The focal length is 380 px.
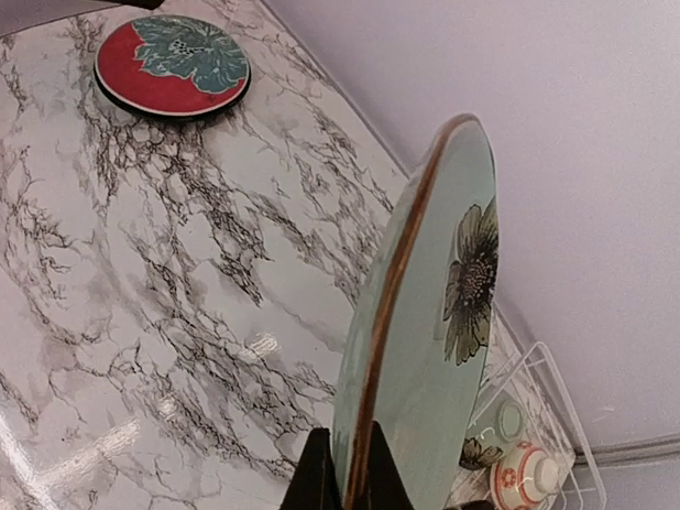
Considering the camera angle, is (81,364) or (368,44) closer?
(81,364)

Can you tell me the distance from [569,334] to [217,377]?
51.3 cm

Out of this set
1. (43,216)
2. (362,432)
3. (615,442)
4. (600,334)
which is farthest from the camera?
(615,442)

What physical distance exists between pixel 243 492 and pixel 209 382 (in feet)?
0.38

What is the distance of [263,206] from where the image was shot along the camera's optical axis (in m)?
0.45

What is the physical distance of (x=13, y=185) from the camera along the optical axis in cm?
30.6

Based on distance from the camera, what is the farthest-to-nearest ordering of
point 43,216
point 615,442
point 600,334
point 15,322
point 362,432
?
point 615,442, point 600,334, point 43,216, point 15,322, point 362,432

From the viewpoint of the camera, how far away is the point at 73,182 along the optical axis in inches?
13.53

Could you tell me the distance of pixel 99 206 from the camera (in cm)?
35.1

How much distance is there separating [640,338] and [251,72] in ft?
2.35

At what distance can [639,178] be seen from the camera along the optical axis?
0.36 m

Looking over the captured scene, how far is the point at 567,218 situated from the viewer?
457 millimetres

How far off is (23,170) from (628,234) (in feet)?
2.44

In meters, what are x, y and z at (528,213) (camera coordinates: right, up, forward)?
(0.271, 0.059, 0.497)

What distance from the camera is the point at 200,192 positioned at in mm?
416

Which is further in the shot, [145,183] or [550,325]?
[550,325]

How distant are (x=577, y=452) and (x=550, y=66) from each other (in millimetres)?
663

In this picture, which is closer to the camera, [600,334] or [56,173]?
[56,173]

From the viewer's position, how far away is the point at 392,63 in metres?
0.54

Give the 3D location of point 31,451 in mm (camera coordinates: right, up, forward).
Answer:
(-277, -179, 230)

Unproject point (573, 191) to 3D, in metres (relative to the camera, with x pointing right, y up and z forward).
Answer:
(0.311, 0.084, 0.435)

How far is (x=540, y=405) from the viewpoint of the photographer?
545mm

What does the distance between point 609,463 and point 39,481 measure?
835mm
